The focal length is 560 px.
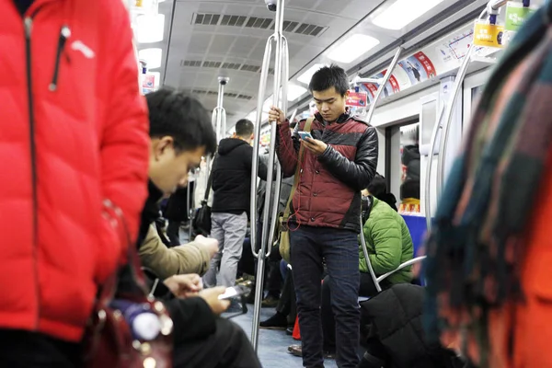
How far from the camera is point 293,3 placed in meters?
5.27

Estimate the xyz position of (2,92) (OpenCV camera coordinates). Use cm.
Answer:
(-46, -16, 96)

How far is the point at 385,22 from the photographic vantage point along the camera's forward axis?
5430 mm

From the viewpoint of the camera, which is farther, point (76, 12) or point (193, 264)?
point (193, 264)

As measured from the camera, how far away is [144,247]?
1810 millimetres

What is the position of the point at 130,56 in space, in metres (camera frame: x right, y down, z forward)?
(-0.30, -0.27, 1.18)

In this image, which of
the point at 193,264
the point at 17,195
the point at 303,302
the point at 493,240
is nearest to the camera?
the point at 493,240

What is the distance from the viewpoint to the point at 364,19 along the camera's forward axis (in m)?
5.52

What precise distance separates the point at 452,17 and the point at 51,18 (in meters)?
4.45

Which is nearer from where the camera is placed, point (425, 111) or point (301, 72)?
point (425, 111)

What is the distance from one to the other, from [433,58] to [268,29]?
73.0 inches

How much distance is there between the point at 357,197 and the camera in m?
2.87

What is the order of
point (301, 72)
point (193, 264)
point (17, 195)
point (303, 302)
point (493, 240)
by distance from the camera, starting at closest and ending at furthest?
point (493, 240), point (17, 195), point (193, 264), point (303, 302), point (301, 72)

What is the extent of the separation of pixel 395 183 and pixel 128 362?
6445 mm

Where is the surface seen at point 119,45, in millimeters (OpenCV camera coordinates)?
(-320, -283, 1152)

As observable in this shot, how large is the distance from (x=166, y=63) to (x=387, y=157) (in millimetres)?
3321

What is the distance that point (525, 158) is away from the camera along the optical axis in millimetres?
745

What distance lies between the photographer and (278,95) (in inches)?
123

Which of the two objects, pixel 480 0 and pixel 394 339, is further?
pixel 480 0

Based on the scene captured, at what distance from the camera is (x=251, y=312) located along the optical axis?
16.4 feet

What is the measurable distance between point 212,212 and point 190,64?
361 cm

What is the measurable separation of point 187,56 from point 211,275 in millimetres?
3454

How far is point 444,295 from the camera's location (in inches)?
34.3
